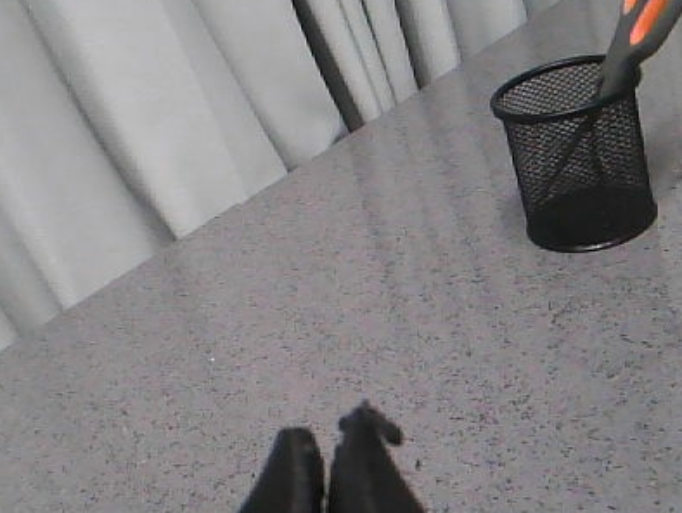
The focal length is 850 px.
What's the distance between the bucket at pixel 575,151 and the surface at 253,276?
Approximately 10.1 inches.
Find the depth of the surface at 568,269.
Approximately 20.7 inches.
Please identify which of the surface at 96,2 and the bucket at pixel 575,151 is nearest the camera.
The bucket at pixel 575,151.
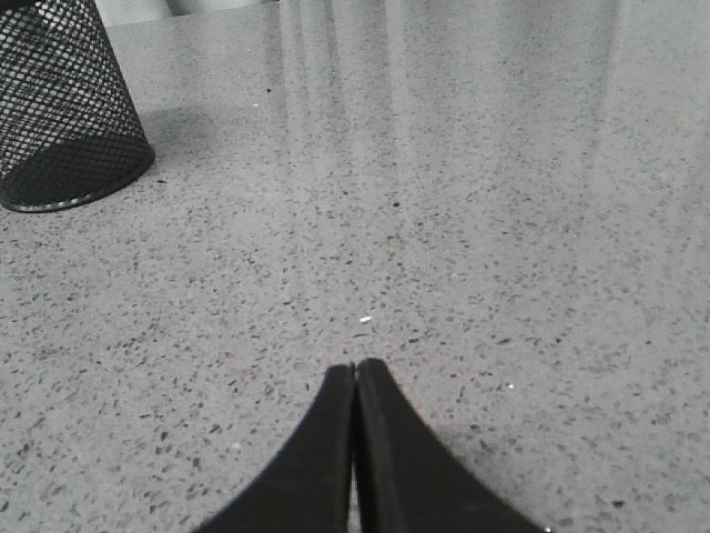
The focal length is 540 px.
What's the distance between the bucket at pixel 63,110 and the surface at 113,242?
Approximately 2.9 inches.
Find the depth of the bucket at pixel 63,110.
Approximately 10.4 inches.
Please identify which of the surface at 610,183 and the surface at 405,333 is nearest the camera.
The surface at 405,333.
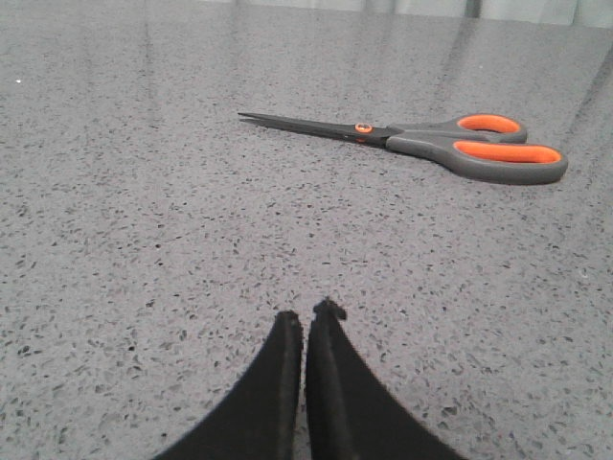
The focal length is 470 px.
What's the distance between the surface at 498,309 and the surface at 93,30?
Approximately 16.5 inches.
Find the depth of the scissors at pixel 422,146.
Approximately 11.2 inches.
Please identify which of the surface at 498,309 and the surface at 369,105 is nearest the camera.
The surface at 498,309.
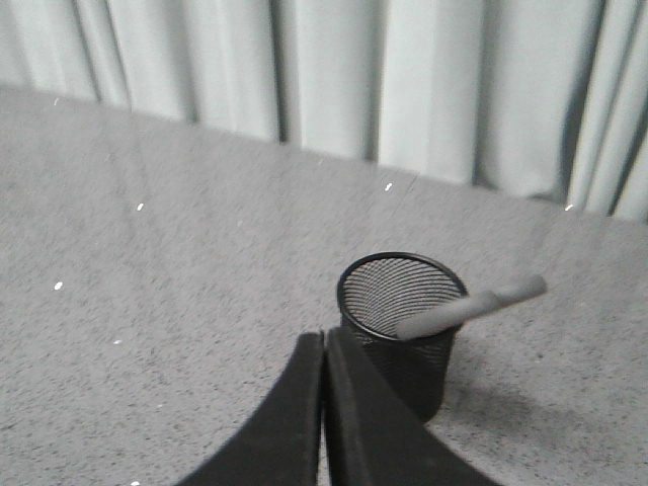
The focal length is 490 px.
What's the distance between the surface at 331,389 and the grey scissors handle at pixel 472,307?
Approximately 6.2 inches.
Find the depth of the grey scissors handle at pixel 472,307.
Approximately 9.2 inches.
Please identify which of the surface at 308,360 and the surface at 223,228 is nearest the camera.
The surface at 308,360.
